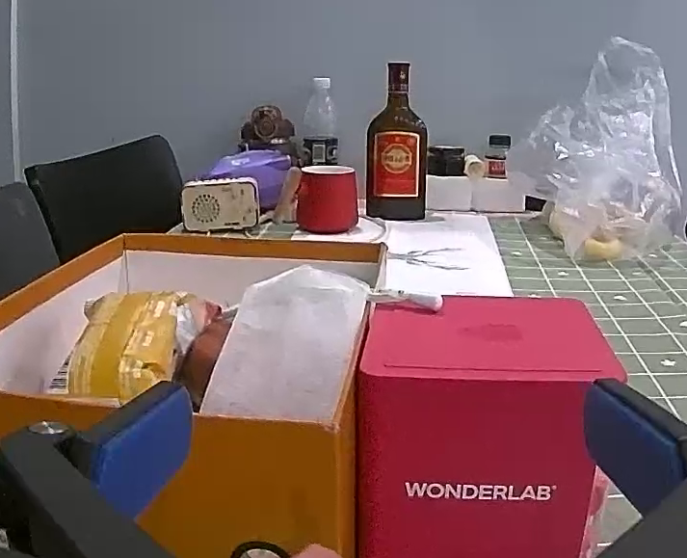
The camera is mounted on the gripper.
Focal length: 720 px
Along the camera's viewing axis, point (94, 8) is 50.1 in out.
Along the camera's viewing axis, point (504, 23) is 47.7 in out.
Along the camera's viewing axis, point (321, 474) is 10.3 in out.
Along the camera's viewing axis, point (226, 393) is 13.8 in out.
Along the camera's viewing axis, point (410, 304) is 15.0 in out.
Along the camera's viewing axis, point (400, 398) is 11.9 in out.
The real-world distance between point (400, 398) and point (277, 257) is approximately 10.3 in.
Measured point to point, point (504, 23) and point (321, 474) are 44.3 in apart.
